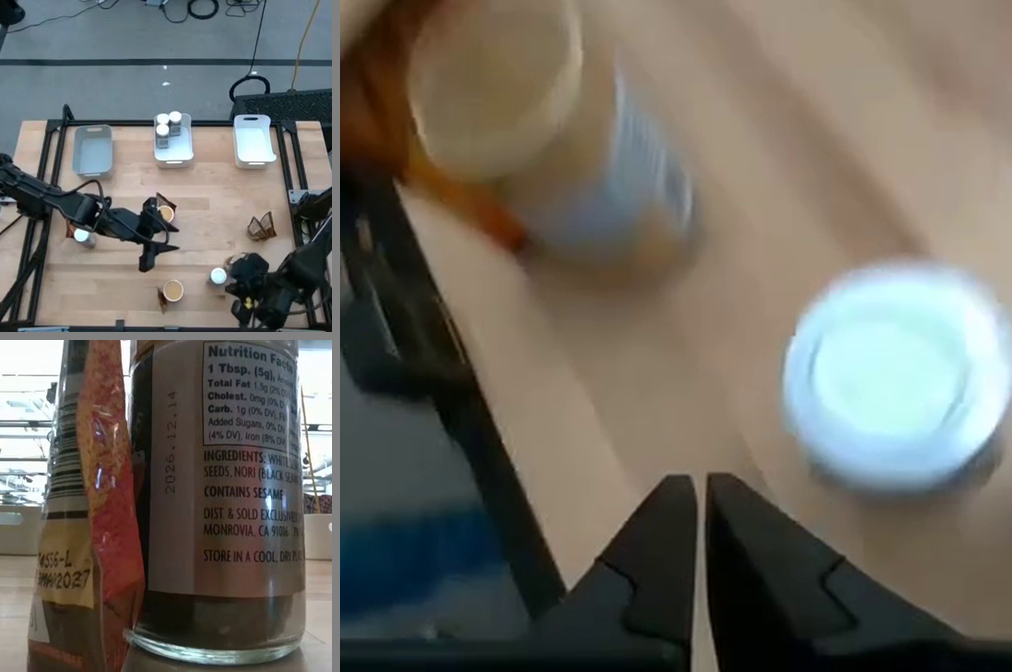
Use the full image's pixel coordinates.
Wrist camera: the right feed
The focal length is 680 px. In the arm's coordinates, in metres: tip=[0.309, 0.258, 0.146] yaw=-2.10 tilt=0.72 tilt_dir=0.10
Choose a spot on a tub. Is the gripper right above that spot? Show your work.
Tub: pixel (523, 105)
Where the gripper would land: (855, 510)
Error right in the picture ≈ -0.064 m
Error up in the picture ≈ 0.110 m
Picture right, in the arm's axes = (cos(yaw), sin(yaw)) = (cos(-2.10), sin(-2.10)) = (-0.505, -0.863)
Picture up, in the arm's axes = (-sin(yaw), cos(yaw)) = (0.863, -0.505)
Move = error right × picture right + error up × picture up = -0.064 × (-0.505, -0.863) + 0.110 × (0.863, -0.505) = (0.127, 0.000) m
New position = tip + move = (0.309, 0.258) + (0.127, 0.000) = (0.436, 0.258) m
Length of the move = √(0.127² + 0.000²) = 0.127 m
Lined up (within 0.02 m)? 0.127 ≥ 0.02, so no
